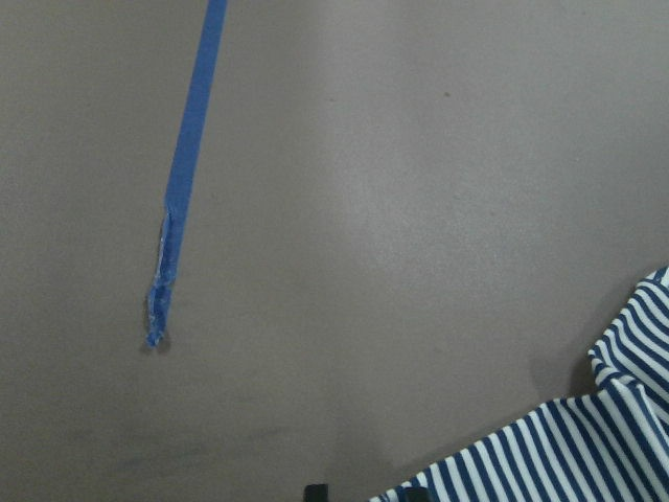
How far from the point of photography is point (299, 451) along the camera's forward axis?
162mm

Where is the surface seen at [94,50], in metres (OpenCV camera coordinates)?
(-0.114, -0.097, 0.230)

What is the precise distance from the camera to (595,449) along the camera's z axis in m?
0.174

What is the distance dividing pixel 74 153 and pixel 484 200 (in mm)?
178

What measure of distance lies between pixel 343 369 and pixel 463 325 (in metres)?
0.051

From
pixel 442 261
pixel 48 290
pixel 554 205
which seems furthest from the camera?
pixel 554 205

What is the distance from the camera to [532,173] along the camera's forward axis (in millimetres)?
232

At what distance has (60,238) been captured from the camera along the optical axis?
18.5cm

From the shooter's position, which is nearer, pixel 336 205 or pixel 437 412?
pixel 437 412

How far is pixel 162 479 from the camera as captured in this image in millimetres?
153

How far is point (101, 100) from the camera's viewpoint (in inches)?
8.57

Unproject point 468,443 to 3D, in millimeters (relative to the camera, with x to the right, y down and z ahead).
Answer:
(47, 67, 171)

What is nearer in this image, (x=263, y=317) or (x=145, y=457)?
(x=145, y=457)

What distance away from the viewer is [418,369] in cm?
18.0

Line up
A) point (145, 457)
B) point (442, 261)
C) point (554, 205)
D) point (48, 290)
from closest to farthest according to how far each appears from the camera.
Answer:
1. point (145, 457)
2. point (48, 290)
3. point (442, 261)
4. point (554, 205)

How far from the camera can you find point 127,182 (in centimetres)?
20.0

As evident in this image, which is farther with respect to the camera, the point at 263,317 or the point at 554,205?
the point at 554,205

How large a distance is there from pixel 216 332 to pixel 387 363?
0.063 metres

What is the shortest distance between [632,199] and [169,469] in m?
0.231

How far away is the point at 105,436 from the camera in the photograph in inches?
6.16

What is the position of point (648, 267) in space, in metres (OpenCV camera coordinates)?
(0.140, 0.006, 0.216)

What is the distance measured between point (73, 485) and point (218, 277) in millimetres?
81

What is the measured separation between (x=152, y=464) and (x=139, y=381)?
28mm
